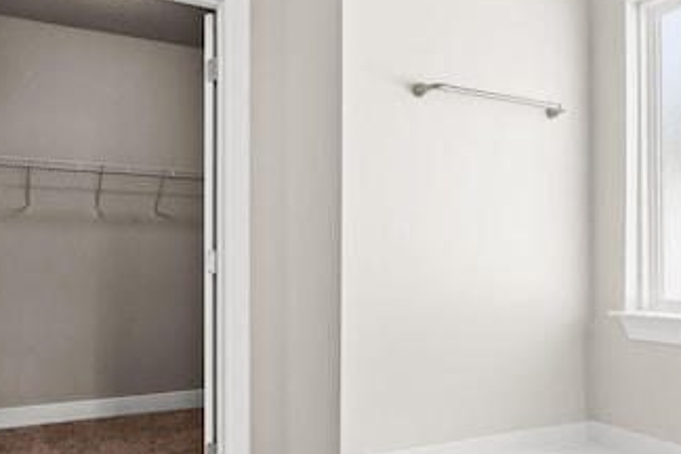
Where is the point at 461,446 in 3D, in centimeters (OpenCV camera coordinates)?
(39, 71, 200)

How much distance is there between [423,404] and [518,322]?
461 mm

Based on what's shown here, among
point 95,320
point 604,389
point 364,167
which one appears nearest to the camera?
point 364,167

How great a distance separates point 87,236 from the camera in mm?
3936

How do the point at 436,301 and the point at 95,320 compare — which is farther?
the point at 95,320

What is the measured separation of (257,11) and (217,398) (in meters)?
1.36

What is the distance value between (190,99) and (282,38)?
2148mm

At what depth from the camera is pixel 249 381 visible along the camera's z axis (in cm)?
213

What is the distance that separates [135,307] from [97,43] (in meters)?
1.70

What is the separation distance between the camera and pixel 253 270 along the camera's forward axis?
7.13ft

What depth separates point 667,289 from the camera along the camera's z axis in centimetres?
215

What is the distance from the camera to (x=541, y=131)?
223 centimetres

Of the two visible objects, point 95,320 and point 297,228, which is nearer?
point 297,228

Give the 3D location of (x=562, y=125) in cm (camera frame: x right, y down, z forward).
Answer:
(80, -37, 228)

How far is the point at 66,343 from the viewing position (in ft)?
12.6

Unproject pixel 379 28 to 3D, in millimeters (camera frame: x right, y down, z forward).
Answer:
(118, -599, 1922)

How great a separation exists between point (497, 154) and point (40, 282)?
2944mm

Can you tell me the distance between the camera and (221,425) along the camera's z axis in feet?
6.96

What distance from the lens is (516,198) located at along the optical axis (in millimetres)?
2158

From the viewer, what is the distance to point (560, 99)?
2.28m

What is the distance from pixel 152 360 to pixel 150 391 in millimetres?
206

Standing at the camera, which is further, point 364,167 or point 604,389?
point 604,389

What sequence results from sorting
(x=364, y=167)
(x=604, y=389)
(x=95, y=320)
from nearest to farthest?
(x=364, y=167) < (x=604, y=389) < (x=95, y=320)
